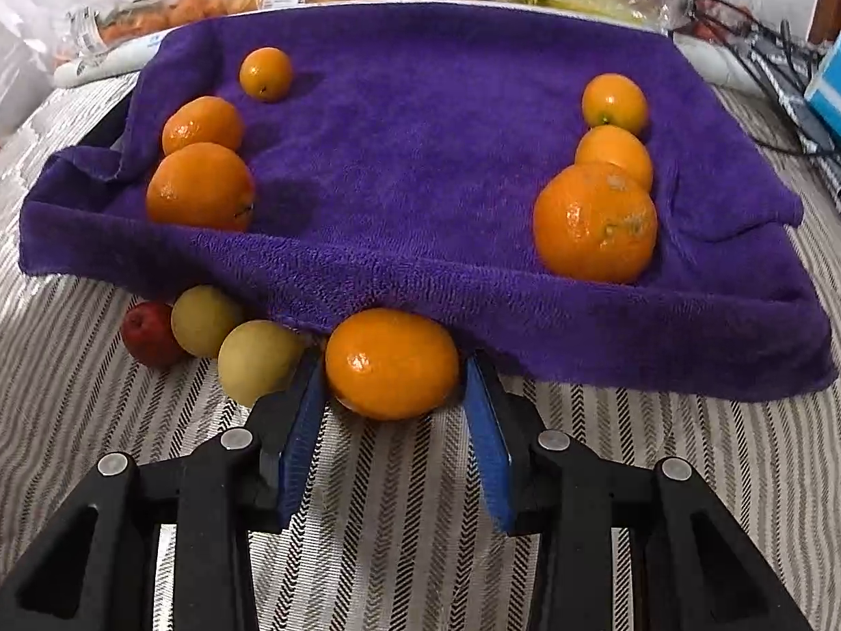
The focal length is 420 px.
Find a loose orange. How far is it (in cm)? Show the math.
Position in the image: (393, 366)
Opposite edges: (325, 369), (460, 358)
Apparent size = √((460 - 325)² + (369 - 358)²) = 135 px
True size ≈ 3.6 cm
Distance = focal length × true size / apparent size = 420 × 3.6 / 135 = 11.2 cm
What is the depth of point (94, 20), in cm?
27.2
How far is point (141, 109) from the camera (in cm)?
20.9
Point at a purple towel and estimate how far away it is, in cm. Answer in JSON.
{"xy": [420, 143], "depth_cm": 19.1}
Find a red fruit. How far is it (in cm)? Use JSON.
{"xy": [148, 335], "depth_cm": 12.3}
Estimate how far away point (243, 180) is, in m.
0.146
